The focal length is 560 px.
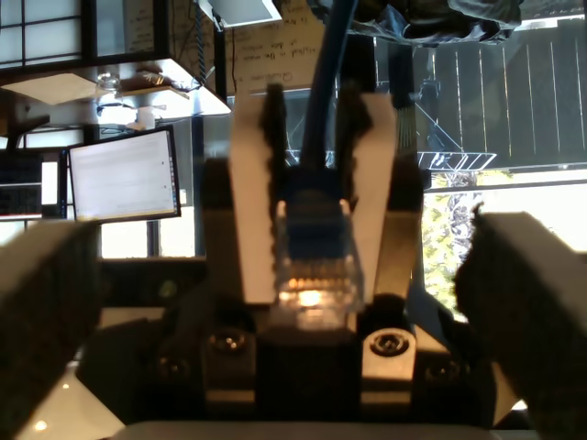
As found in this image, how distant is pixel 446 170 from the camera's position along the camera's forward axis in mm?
2833

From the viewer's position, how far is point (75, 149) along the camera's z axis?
2074mm

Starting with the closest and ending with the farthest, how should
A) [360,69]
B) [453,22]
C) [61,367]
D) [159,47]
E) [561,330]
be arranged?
[561,330] < [61,367] < [159,47] < [453,22] < [360,69]

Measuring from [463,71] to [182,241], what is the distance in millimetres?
1582

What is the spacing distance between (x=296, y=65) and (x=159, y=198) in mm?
767

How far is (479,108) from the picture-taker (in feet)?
9.028

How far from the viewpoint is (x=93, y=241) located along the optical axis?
12.9 centimetres

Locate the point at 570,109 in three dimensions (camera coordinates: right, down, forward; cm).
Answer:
(135.5, -55.2, 273.0)

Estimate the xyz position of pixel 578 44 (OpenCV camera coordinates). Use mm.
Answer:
(1372, -856, 2690)

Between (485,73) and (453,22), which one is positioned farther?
(485,73)

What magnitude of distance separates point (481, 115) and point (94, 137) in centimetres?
181.0

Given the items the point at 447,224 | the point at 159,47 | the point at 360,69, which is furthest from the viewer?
the point at 447,224

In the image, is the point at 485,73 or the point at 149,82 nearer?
the point at 149,82

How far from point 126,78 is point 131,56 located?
134 mm

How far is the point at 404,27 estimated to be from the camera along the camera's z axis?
1733mm

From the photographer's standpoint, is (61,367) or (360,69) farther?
(360,69)

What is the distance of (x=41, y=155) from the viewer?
84.80 inches

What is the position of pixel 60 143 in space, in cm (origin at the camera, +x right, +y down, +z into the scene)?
(-93.3, -32.5, 228.1)

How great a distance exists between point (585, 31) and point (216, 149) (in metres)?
1.844

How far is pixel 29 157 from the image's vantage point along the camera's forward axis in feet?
7.157

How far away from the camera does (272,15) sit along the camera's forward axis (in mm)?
1799

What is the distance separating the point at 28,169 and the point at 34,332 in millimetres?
2311

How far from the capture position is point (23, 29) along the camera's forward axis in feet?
7.506
